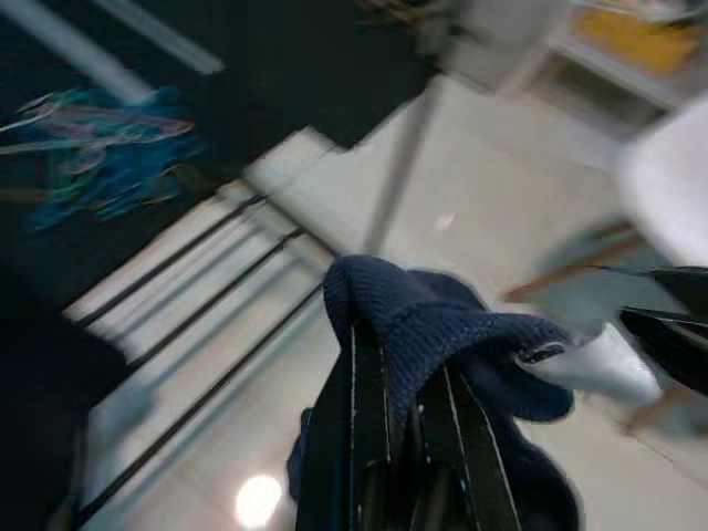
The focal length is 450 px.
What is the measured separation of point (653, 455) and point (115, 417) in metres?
0.998

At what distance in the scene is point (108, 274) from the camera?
0.820m

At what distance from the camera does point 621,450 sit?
879 millimetres

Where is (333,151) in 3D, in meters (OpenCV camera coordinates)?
(-0.073, -0.279, 1.114)

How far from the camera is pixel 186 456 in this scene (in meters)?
0.703

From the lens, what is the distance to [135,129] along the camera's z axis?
38.27 inches

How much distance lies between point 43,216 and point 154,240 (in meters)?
0.209

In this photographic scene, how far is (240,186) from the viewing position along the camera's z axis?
977mm

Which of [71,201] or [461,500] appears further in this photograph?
[71,201]

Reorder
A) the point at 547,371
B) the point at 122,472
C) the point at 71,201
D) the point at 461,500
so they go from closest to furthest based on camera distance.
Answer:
the point at 461,500 < the point at 547,371 < the point at 122,472 < the point at 71,201

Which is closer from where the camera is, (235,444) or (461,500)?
(461,500)

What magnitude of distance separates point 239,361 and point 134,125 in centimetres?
58.4

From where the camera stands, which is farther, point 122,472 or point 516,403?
point 122,472

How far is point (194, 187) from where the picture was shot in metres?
0.940

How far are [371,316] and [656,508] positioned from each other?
102.9cm

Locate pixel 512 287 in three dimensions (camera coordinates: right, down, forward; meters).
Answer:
(0.341, 0.054, 1.023)

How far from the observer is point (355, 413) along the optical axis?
6.9cm

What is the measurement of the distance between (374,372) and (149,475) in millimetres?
751

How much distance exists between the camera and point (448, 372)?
7.6cm

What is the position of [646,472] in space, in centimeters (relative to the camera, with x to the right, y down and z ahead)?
(54.7, 40.6, 86.8)

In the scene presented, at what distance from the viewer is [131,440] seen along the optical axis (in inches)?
27.47

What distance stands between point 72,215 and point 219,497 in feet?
1.948

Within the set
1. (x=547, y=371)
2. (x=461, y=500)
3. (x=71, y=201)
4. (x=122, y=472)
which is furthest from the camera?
(x=71, y=201)
